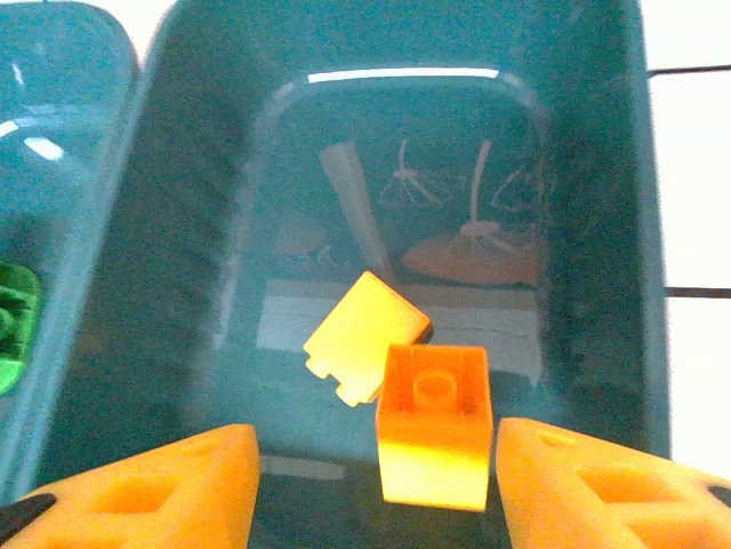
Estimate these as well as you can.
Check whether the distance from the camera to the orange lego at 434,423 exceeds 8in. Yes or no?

no

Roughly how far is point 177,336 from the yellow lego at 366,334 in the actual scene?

7.4cm

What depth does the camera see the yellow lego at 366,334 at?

16.7cm

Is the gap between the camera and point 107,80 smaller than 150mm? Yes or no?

no

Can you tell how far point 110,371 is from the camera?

14.7cm

